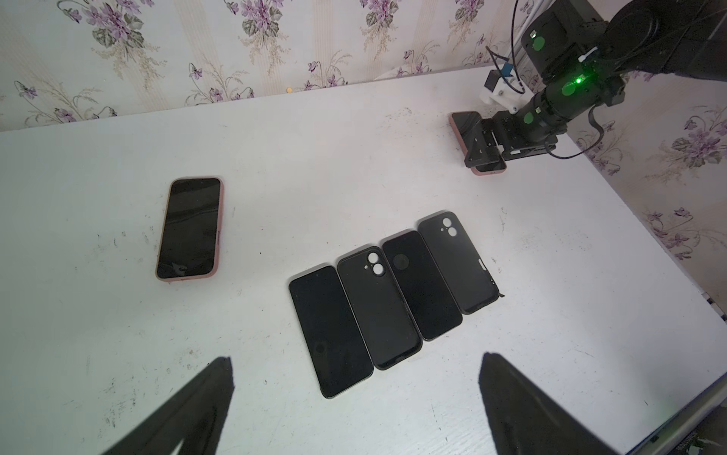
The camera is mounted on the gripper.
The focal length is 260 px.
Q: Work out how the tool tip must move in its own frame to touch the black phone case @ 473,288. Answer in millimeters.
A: Right by 178 mm / down by 173 mm / forward by 249 mm
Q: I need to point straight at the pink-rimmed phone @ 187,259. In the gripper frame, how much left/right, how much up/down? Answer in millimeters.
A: Left by 234 mm / down by 110 mm
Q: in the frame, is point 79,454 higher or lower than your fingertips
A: Lower
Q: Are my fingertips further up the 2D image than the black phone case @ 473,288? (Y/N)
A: N
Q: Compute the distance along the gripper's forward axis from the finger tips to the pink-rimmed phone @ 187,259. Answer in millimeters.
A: About 229 mm
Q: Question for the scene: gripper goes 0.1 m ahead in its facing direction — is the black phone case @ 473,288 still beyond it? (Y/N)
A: Y
